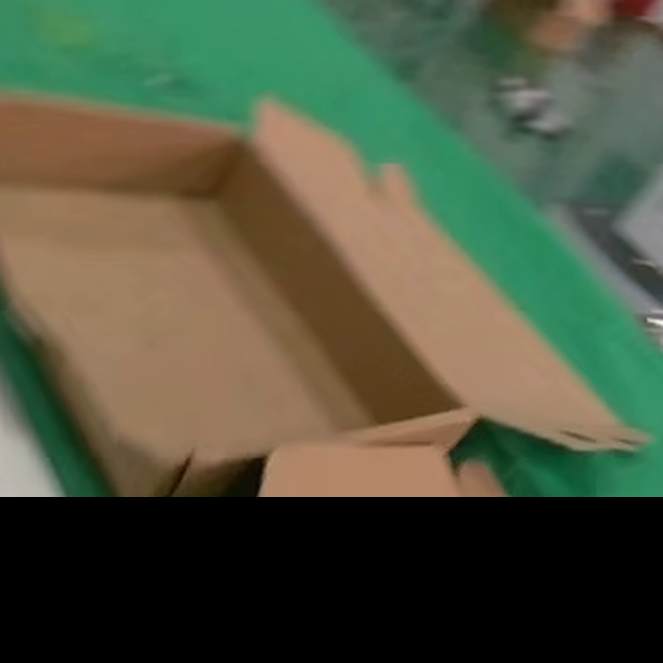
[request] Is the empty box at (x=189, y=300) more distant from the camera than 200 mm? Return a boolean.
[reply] True
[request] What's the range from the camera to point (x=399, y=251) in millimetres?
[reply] That's 658 mm.
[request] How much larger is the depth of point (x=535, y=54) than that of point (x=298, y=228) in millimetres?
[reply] 4680 mm more distance.
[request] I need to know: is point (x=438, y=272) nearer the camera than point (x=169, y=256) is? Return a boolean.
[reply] False
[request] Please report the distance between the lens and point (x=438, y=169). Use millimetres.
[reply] Around 853 mm.
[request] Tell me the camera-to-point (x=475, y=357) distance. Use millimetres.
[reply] About 571 mm from the camera.
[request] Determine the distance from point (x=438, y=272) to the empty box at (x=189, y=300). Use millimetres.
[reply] approx 232 mm
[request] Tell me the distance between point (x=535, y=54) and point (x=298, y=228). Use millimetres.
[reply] Roughly 4950 mm.
